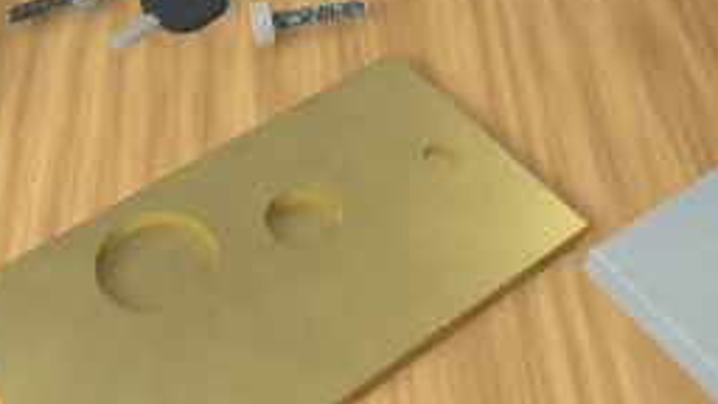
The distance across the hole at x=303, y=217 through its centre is 0.8 in.
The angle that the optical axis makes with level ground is 53°.
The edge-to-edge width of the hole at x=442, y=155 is 0.4 in.
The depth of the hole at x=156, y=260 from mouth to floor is 0.2 in.
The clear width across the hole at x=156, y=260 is 1.3 in.
